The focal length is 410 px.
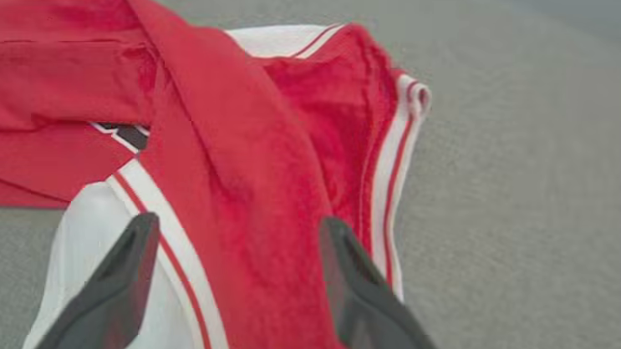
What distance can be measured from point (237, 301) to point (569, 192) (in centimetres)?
21.2

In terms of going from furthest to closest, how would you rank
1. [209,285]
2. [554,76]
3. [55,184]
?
[554,76] → [55,184] → [209,285]

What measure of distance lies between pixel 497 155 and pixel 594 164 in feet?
0.216

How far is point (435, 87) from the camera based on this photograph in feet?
0.958

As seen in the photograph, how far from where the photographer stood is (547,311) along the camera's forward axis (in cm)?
23.3

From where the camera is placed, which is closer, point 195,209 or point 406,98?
point 195,209

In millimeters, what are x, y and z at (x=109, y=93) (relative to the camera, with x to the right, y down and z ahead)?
(-118, -48, 229)

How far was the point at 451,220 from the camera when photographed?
24.6 cm

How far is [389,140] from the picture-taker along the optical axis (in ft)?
0.815

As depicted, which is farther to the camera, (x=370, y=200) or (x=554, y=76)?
(x=554, y=76)

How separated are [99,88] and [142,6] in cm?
5.4

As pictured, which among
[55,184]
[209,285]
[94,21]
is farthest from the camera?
[94,21]

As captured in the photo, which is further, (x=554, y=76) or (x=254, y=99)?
(x=554, y=76)

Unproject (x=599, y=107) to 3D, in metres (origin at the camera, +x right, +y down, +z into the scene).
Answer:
(0.197, -0.046, 0.314)

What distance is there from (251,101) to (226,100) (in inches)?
0.54

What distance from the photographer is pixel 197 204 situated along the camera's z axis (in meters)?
0.200

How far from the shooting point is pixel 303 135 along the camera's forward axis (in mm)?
228

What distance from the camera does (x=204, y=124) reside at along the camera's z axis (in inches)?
8.36

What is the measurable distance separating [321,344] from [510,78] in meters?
0.230

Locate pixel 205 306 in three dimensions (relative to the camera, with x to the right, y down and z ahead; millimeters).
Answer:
(-48, 61, 181)

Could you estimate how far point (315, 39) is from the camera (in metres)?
0.277

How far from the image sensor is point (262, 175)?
21.2 cm
